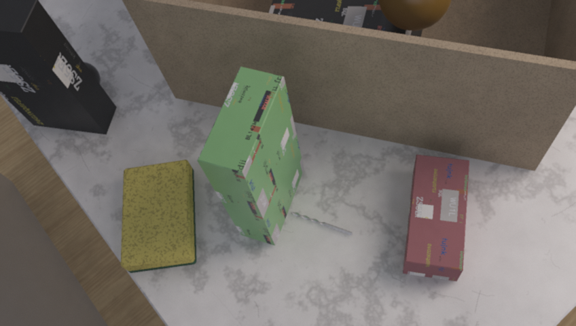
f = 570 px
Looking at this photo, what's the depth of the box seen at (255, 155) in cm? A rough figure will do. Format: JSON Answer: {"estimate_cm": 43}
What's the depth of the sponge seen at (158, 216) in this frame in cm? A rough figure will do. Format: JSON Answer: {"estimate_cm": 57}
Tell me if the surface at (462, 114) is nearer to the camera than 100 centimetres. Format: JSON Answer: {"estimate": true}
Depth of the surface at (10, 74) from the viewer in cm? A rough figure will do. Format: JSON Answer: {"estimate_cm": 57}
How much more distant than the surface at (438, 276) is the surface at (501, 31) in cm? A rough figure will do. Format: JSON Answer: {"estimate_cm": 12}
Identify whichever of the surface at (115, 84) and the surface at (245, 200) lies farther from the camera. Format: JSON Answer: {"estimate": "surface at (115, 84)"}
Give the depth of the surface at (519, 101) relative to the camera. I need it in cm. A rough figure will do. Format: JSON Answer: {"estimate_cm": 48}
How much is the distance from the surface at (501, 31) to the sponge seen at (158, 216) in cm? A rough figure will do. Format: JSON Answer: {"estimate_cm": 43}
